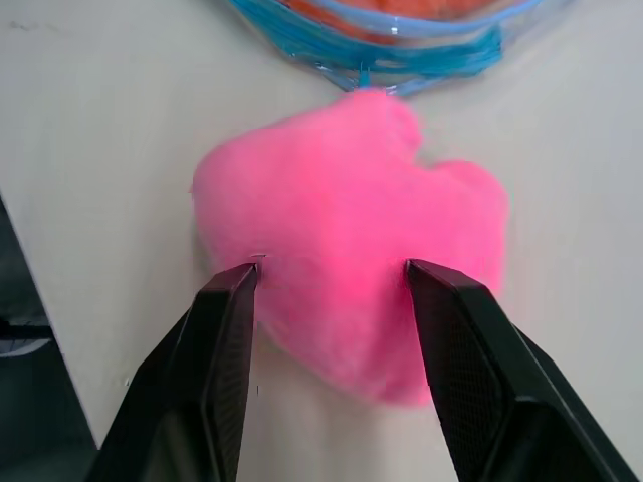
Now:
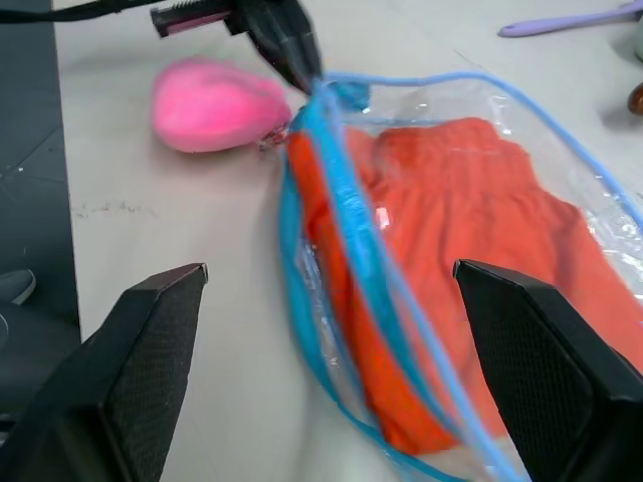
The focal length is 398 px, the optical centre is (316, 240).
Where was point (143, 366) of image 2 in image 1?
on the gripper
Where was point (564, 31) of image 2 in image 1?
out of view
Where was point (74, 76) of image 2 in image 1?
out of view
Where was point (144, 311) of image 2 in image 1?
on the gripper
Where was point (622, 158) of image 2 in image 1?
out of view
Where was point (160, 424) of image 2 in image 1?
on the gripper
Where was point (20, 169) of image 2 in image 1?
out of view
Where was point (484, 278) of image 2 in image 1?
on the gripper
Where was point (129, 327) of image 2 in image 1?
on the gripper
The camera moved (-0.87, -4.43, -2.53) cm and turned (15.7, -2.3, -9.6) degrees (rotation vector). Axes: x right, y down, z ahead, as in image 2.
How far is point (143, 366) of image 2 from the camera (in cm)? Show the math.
Match in image 1: it moves with the camera, so can't triangulate
Depth ≈ 6.3 cm
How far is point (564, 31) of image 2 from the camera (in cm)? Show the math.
Match in image 1: out of view, so can't triangulate
Depth ≈ 46.6 cm
